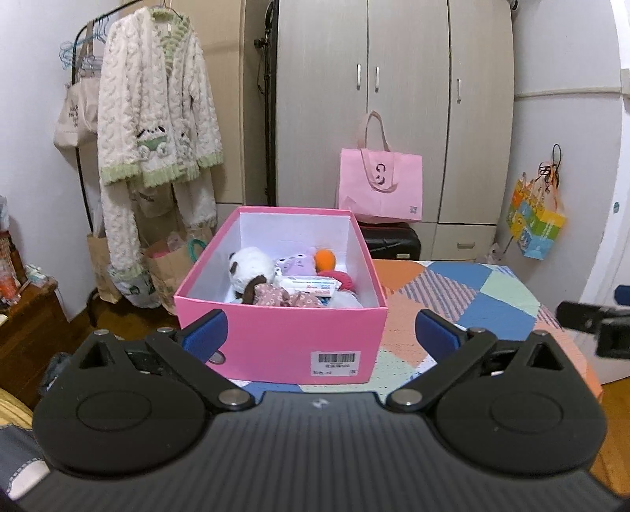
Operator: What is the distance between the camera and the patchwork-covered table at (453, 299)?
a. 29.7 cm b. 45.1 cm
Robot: b
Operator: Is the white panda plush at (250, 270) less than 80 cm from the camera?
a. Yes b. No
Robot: a
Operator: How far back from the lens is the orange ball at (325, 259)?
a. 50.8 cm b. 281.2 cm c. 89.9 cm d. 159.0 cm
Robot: a
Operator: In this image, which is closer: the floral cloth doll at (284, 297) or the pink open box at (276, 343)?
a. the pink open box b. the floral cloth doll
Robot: a
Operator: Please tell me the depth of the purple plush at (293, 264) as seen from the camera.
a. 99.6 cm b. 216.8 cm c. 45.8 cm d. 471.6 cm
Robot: c
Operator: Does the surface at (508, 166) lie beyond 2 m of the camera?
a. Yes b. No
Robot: b
